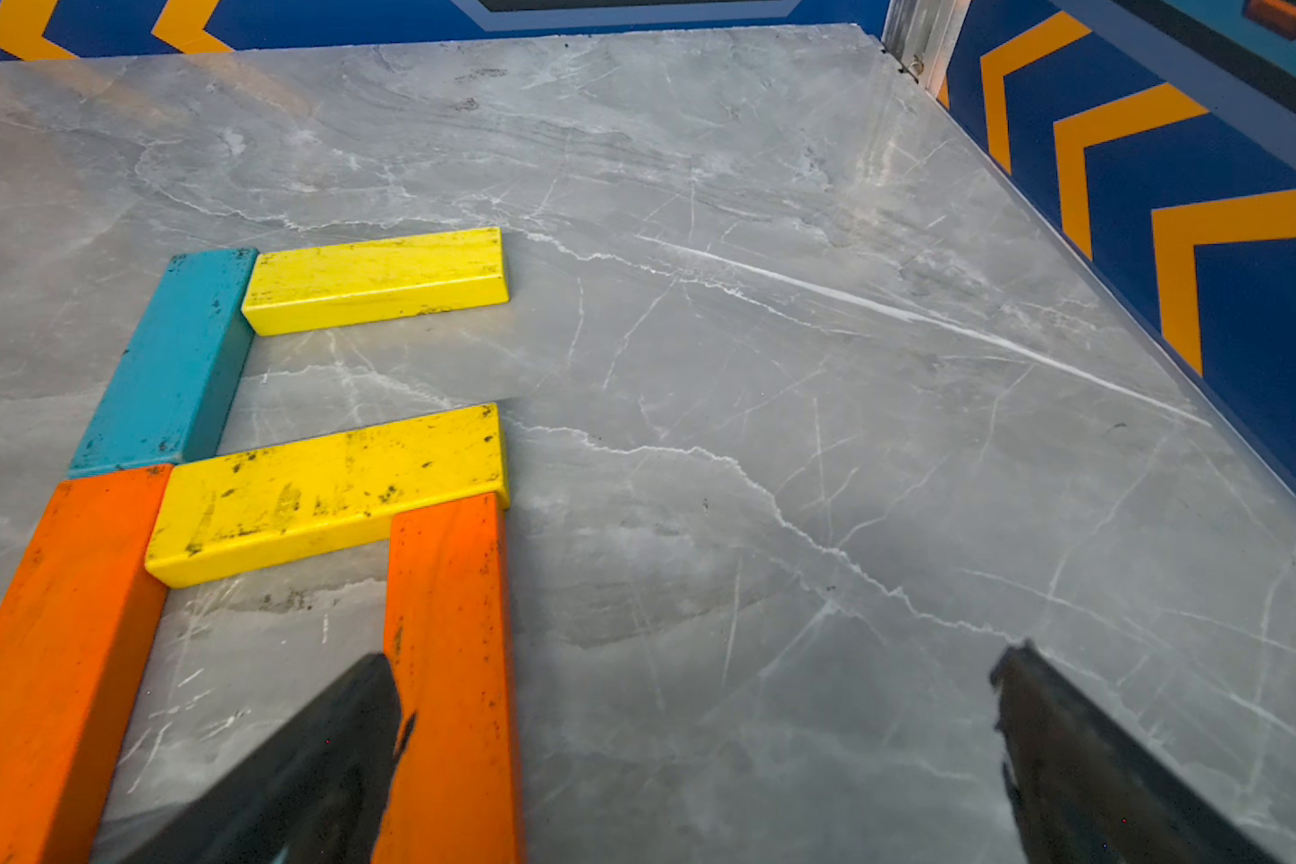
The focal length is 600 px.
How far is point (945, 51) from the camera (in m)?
0.445
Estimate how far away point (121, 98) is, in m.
0.316
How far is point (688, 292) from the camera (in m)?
0.252
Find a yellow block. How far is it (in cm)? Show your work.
Location: (292, 502)
Endpoints: (310, 439), (335, 550)
Size in pixels = √((335 - 310)² + (550 - 439)²) = 114 px
Actual size ≈ 3.2 cm
Distance from the camera = focal length · actual size / size in pixels = 600 · 3.2 / 114 = 16.8 cm
